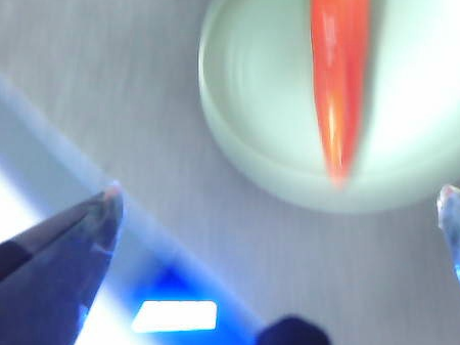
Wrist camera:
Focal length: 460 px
* **lateral correction for the plate at column 441, row 71:** right
* **the plate at column 441, row 71 along-axis offset from the jaw tips:** 162 millimetres
